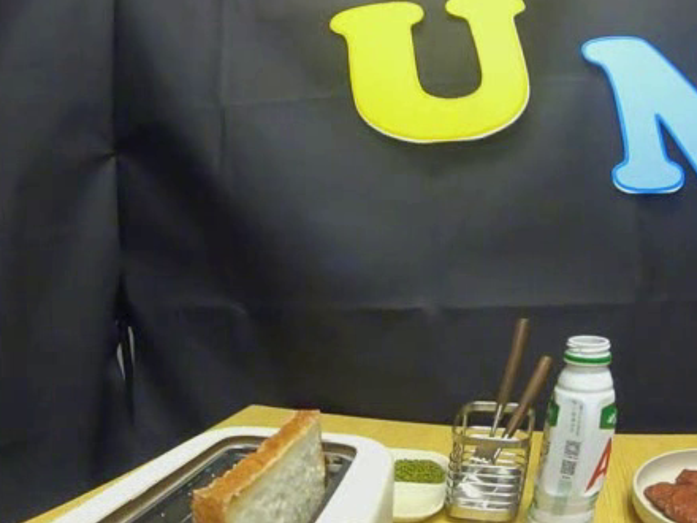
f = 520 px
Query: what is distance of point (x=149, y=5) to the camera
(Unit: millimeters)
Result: 869 millimeters
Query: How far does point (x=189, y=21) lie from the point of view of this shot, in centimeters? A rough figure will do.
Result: 84 centimeters
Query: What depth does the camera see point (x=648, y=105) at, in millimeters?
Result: 640 millimeters
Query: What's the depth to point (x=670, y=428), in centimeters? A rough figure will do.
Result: 62 centimeters
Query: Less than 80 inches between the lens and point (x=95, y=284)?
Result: yes
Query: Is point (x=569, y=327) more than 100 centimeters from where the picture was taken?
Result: no
